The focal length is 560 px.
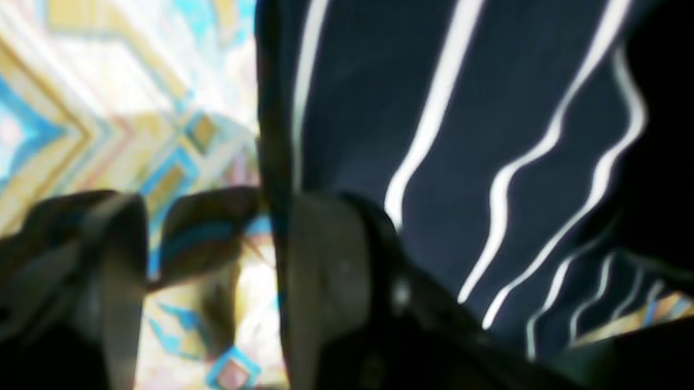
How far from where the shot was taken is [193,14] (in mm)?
122

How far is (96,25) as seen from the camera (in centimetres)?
11.2

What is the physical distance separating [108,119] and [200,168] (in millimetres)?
24

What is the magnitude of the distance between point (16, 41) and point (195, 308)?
74 millimetres

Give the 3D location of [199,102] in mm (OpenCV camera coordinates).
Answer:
(-34, -21, 128)

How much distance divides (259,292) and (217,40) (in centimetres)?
6.5

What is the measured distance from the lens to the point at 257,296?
0.491 feet

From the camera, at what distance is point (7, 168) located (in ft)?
0.356

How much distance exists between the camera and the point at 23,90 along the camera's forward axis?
0.107 meters

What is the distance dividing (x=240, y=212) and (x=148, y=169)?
2.6 centimetres

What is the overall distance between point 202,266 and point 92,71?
0.175ft

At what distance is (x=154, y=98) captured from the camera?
0.122m

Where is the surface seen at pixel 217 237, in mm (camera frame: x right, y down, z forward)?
(-33, 11, 139)

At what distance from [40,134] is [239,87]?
4.5cm

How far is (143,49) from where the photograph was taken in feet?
0.389

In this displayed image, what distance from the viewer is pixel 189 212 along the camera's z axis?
0.133 metres

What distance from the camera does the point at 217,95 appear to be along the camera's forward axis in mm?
129

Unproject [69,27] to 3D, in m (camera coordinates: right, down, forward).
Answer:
(-0.056, -0.034, 0.109)
